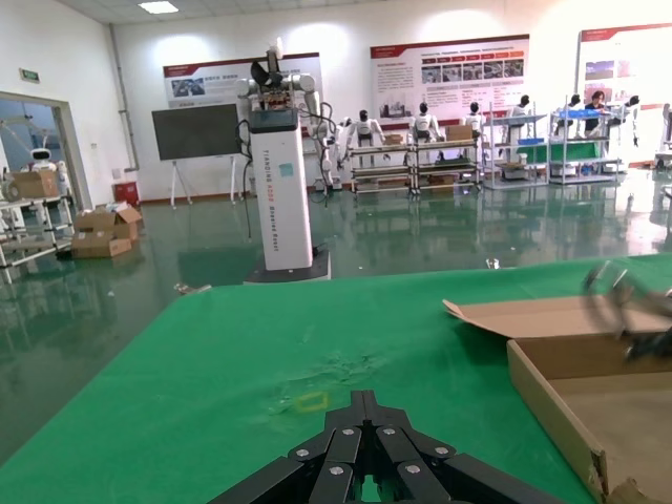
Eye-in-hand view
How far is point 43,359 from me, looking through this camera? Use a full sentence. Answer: Point 43,359 lies at roughly 8.0 ft from the camera.
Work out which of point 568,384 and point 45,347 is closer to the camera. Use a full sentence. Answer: Comparing point 568,384 and point 45,347, the smaller distance from the camera belongs to point 568,384.
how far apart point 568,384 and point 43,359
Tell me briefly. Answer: Straight-line distance, point 568,384 to point 43,359: 9.3 ft.
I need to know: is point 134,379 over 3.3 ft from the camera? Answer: nope
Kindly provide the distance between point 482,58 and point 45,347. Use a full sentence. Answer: In the real scene, point 482,58 and point 45,347 are separated by 20.8 ft, point to point.
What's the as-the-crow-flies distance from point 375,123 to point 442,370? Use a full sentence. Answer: As the crow flies, point 375,123 to point 442,370 is 18.7 ft.
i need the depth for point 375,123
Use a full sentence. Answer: By my estimate, point 375,123 is 19.3 ft from the camera.
